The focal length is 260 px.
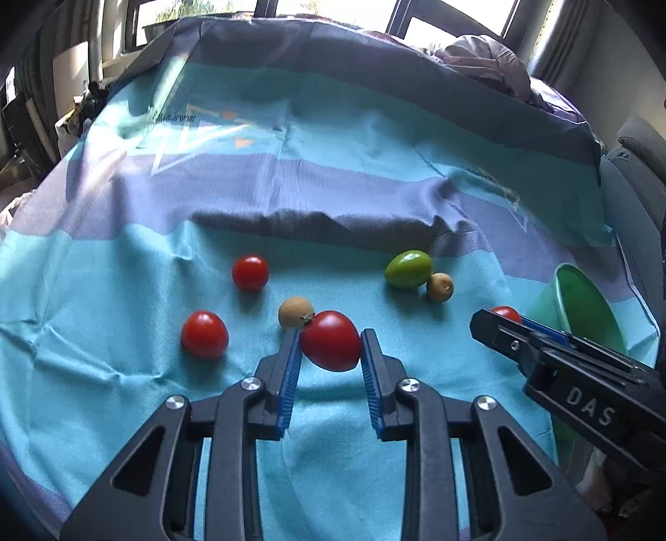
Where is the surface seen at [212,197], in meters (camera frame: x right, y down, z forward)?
(-0.126, -0.078, 0.237)

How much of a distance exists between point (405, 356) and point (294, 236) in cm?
13.2

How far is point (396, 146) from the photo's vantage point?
404 mm

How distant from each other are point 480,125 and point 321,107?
15.09 inches

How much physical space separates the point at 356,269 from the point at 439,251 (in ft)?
0.299

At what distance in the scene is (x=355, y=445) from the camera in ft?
0.453

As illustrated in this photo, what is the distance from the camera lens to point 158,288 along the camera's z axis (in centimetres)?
13.9

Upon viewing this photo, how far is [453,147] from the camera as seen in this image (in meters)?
0.464

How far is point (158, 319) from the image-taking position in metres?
0.128

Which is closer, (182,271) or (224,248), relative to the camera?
(182,271)

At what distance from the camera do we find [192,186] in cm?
24.2

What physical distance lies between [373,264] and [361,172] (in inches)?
6.29

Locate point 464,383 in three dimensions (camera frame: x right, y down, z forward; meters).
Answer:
(0.109, 0.093, 0.179)

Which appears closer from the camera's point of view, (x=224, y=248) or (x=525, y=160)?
(x=224, y=248)

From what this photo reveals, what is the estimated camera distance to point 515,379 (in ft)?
0.545

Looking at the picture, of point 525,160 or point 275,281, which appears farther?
point 525,160

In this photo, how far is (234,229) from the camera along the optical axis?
0.194 metres
